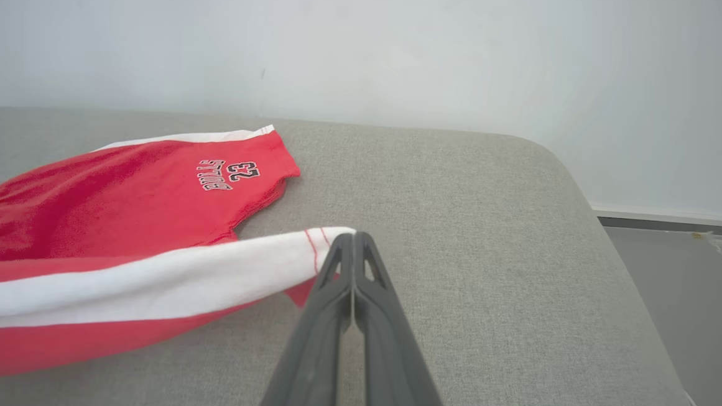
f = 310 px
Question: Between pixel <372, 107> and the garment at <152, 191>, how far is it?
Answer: Approximately 39.0 centimeters.

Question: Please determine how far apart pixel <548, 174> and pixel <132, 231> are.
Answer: Approximately 49.5 centimeters.

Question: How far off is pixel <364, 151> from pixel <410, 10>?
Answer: Approximately 24.0 centimeters.

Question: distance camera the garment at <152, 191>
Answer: Approximately 32.0 centimeters.

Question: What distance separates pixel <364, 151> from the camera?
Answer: Approximately 39.6 centimeters.

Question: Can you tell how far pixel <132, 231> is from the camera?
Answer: Approximately 28.5 centimeters.

